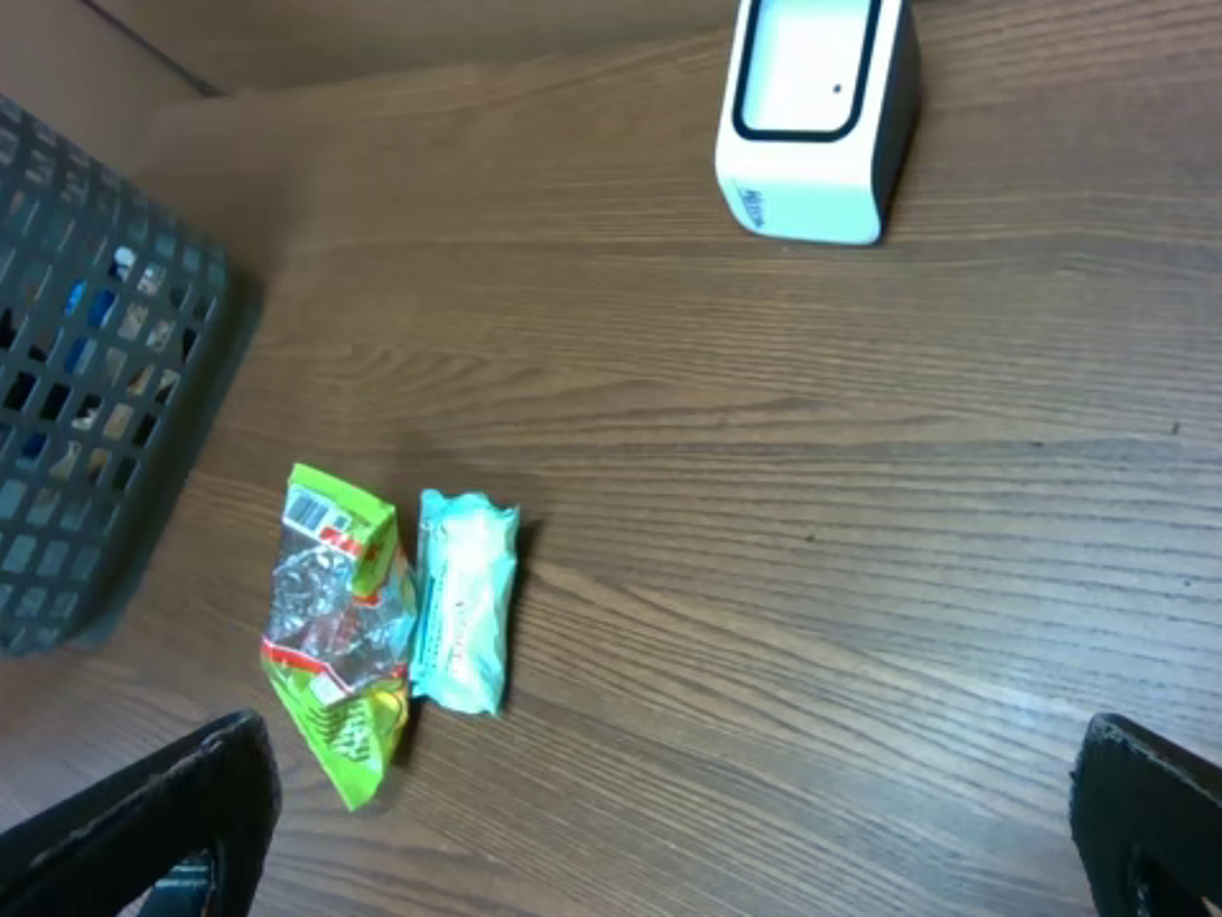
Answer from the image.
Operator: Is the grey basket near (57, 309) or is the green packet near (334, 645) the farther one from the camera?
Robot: the grey basket
